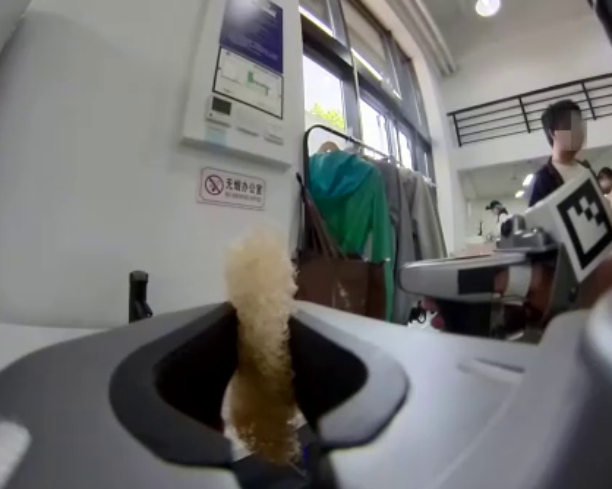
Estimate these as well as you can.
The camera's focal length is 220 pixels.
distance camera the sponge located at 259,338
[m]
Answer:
approx. 0.089 m
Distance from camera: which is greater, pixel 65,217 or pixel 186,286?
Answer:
pixel 186,286
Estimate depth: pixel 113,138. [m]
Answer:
approx. 0.379 m
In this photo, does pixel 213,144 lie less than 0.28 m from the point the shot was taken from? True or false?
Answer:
false
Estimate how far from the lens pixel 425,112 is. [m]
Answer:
approx. 3.633 m
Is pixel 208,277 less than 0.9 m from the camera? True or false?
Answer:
true
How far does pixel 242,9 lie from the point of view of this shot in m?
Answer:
approx. 0.566 m
